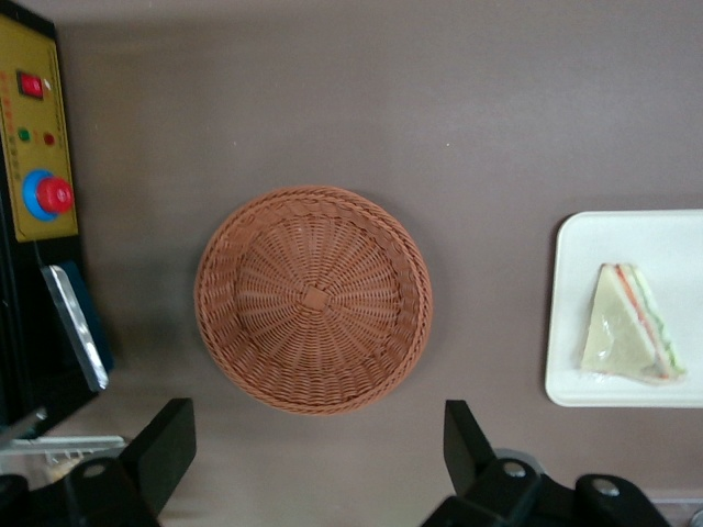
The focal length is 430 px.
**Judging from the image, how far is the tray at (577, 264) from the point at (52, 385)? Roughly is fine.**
about 664 mm

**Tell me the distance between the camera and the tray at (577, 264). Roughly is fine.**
about 545 mm

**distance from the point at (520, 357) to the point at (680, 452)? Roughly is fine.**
about 270 mm

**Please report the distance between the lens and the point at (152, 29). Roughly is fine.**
about 517 mm

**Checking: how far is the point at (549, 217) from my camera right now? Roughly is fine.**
about 538 mm

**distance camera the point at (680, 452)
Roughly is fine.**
about 597 mm

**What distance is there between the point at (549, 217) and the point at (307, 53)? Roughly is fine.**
about 364 mm

